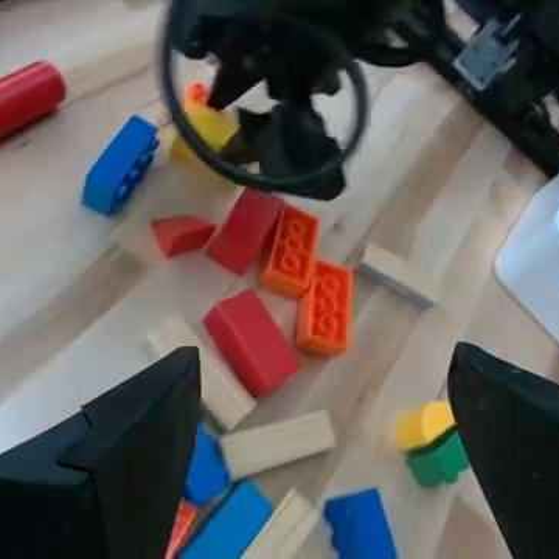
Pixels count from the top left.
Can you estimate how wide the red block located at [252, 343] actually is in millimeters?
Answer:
38 millimeters
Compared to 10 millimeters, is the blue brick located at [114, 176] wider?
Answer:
yes
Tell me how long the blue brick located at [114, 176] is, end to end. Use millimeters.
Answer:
69 millimeters
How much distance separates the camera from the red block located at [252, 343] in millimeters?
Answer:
307 millimeters
